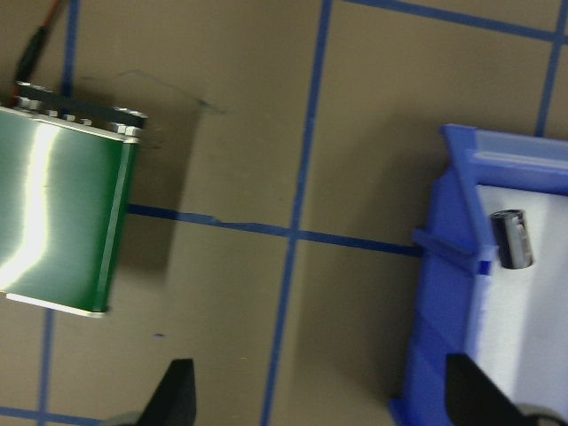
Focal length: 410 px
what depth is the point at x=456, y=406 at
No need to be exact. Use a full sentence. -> The camera sees the point at x=456, y=406 at a depth of 0.14 m.
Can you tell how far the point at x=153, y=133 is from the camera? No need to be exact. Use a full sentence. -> From where the picture was taken, the point at x=153, y=133 is about 0.41 m away.
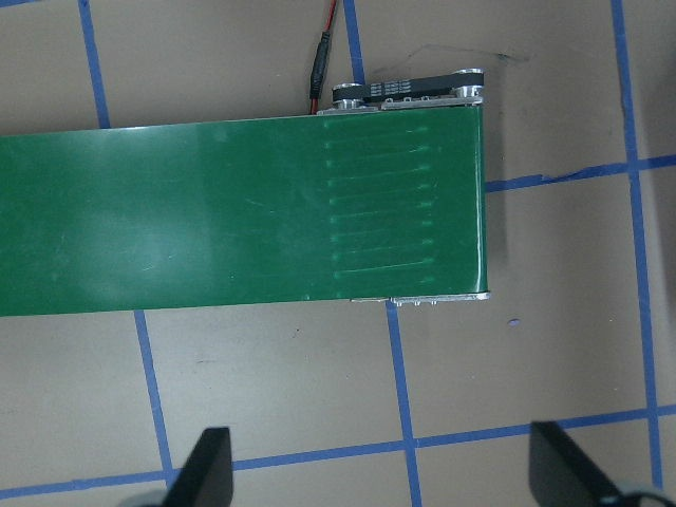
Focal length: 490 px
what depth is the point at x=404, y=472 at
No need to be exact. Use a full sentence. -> The camera sees the point at x=404, y=472 at a depth of 0.49 m.
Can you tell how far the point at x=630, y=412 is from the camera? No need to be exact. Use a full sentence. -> From where the picture was taken, the point at x=630, y=412 is about 0.48 m away.
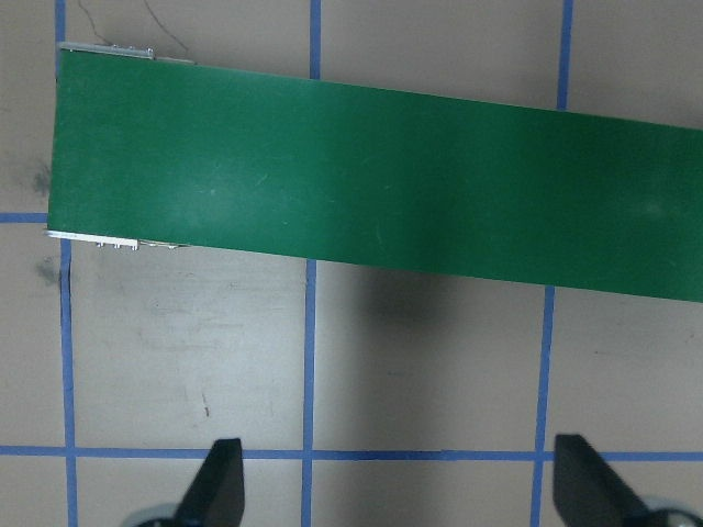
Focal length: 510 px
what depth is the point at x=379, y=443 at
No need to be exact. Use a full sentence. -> The camera sees the point at x=379, y=443 at a depth of 0.53 m.
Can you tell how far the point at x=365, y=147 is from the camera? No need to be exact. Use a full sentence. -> From where the picture was taken, the point at x=365, y=147 is about 0.43 m away.
